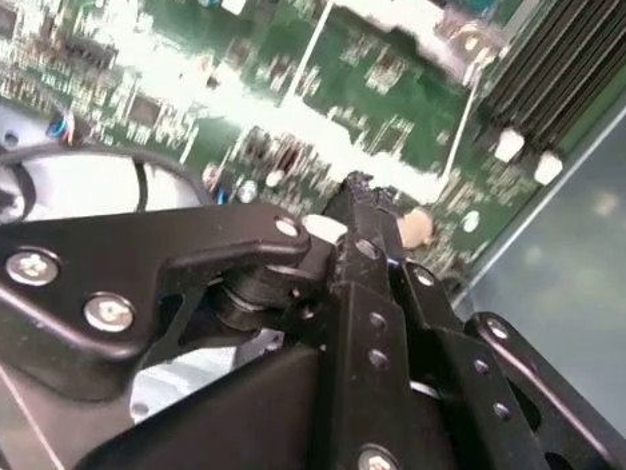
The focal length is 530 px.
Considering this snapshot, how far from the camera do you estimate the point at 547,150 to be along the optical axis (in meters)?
0.210

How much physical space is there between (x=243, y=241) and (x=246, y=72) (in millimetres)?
122

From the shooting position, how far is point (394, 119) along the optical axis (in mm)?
215

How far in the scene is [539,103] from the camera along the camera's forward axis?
20.8cm

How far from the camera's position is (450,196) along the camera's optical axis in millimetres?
234

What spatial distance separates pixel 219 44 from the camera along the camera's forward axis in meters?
0.200

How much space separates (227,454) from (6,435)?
29 millimetres

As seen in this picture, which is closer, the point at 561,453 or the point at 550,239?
the point at 561,453

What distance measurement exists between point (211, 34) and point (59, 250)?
0.144 meters

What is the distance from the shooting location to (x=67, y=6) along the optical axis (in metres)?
0.193

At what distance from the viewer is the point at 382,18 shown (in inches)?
7.30

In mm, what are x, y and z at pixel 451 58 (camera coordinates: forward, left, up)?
(198, -52, 66)

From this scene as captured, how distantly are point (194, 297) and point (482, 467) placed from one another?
5.7 centimetres

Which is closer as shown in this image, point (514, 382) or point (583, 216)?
point (514, 382)

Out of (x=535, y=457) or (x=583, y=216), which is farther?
(x=583, y=216)

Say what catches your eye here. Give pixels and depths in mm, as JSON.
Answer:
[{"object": "silver cpu cover", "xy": [414, 10], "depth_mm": 187}]

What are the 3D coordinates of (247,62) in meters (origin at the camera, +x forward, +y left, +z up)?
(0.204, 0.025, 0.066)

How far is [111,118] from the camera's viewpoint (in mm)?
215
